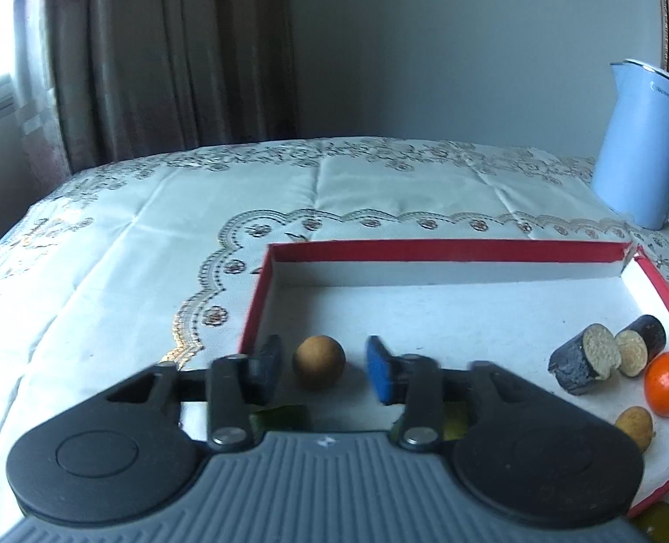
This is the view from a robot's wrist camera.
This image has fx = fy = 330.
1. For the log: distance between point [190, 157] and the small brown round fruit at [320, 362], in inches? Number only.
17.0
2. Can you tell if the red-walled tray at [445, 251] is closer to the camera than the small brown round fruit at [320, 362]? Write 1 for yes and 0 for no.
0
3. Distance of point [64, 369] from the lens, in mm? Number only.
160
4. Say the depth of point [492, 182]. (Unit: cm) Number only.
36.5
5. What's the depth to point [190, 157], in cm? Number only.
45.2
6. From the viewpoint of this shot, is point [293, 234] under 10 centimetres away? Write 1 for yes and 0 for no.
0
